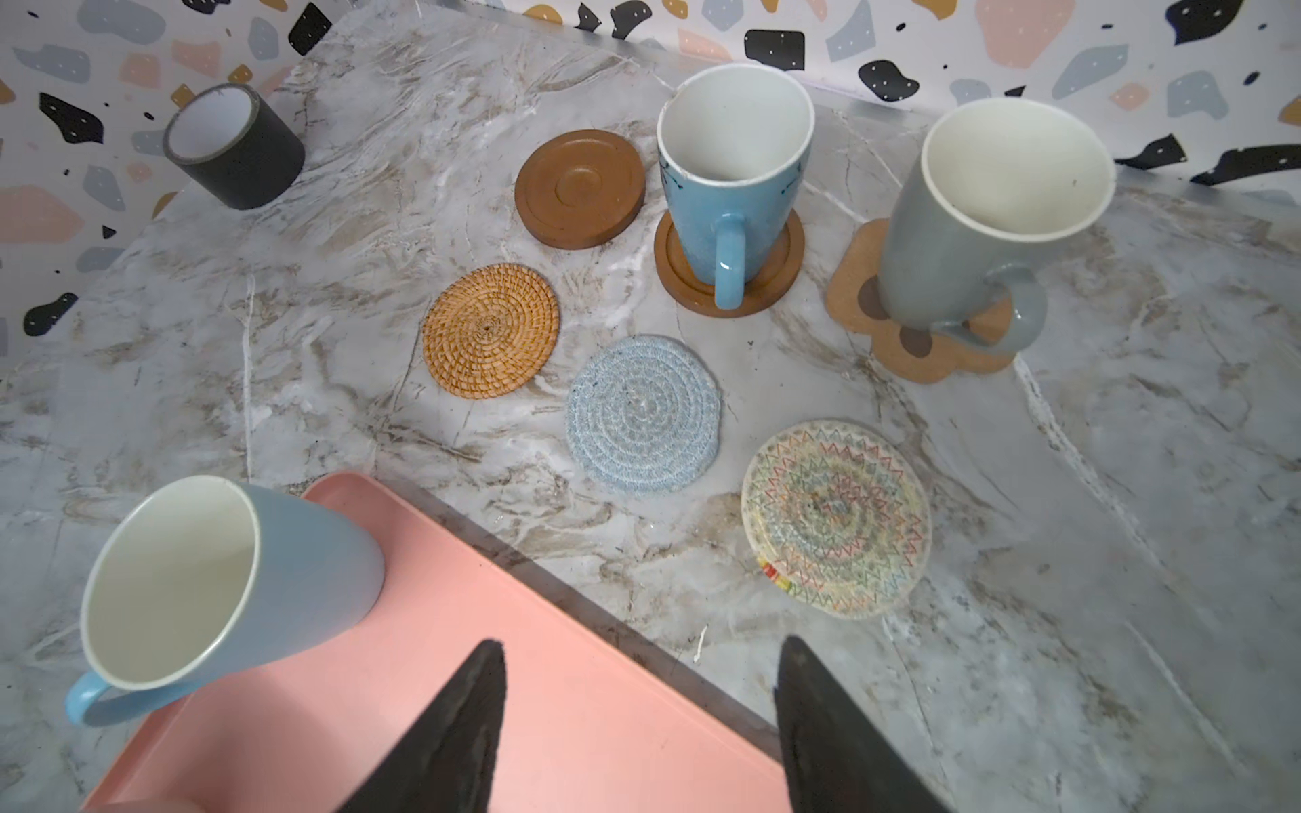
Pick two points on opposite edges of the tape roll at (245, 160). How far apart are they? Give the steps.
Actual span ≈ 8.8 cm
Opposite edges: (198, 183), (272, 109)
Span in pixels = sqrt((272 - 198)^2 + (183 - 109)^2) = 105 px
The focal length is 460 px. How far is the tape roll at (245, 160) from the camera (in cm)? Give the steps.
Distance = focal length * actual span / span in pixels = 460 * 8.8 / 105 = 38.6 cm
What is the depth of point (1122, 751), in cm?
22.1
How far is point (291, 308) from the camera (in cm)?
38.3
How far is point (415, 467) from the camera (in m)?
0.320
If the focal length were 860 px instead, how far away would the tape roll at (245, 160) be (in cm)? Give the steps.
Distance = focal length * actual span / span in pixels = 860 * 8.8 / 105 = 72.1 cm
